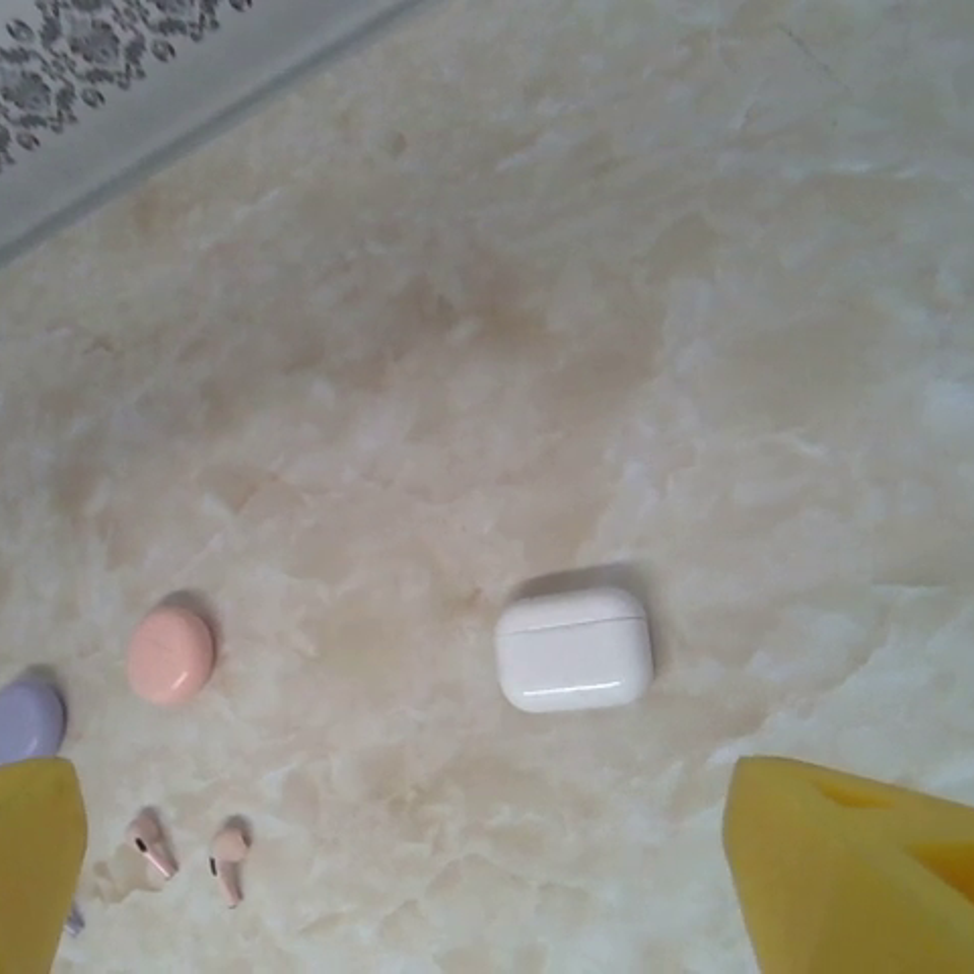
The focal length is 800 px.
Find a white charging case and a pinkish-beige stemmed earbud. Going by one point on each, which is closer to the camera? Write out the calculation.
White charging case: at (573, 650), depth ≈ 30.0 cm
Pinkish-beige stemmed earbud: at (145, 832), depth ≈ 38.1 cm
Comparison: 30.0 < 38.1
Closer to the camera: white charging case
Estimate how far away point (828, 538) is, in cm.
28.9
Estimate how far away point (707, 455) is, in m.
0.318
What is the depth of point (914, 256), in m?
0.303
